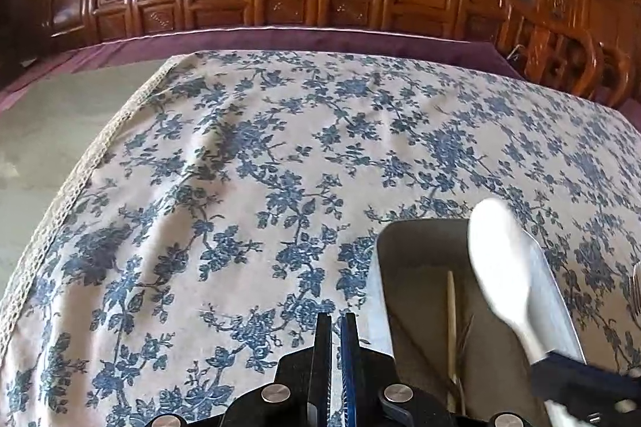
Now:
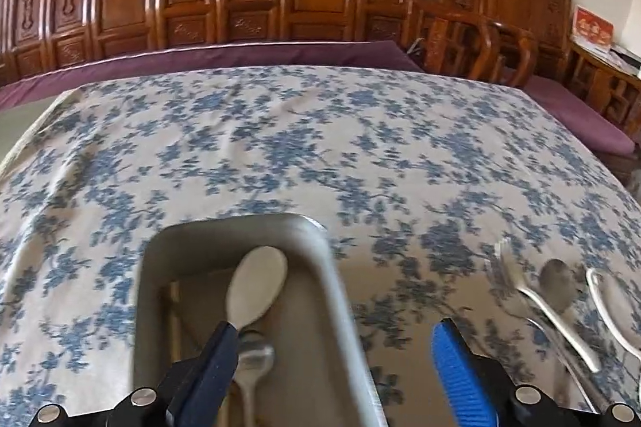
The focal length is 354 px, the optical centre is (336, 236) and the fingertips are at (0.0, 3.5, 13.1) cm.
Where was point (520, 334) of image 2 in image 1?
out of view
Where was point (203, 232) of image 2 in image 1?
[415, 230]
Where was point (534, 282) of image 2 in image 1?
out of view
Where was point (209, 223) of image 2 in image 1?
[422, 222]
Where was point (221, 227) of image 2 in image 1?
[430, 227]
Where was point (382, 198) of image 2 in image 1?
[541, 211]
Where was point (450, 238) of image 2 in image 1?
[595, 255]
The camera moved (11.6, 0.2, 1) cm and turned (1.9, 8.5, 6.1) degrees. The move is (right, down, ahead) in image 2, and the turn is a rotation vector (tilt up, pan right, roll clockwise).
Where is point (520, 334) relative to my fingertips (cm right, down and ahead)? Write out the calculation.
Match in image 1: out of view, so can't triangulate
Estimated depth ~ 25.1 cm
Right of the camera ~ 14.9 cm
Down from the camera ~ 8.0 cm
Offset = (right, down, depth) - fingertips = (14.9, 8.0, 25.1) - (0.0, 3.5, 13.1) = (14.9, 4.5, 12.0) cm
Between the fingers? no
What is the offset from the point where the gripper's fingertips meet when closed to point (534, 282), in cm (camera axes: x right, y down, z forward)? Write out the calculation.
Match in image 1: out of view, so can't triangulate
Estimated depth ~ 29.1 cm
Right of the camera ~ 18.4 cm
Down from the camera ~ 4.3 cm
Offset = (right, down, depth) - fingertips = (18.4, 4.3, 29.1) - (0.0, 3.5, 13.1) = (18.4, 0.8, 16.0) cm
Between the fingers? no
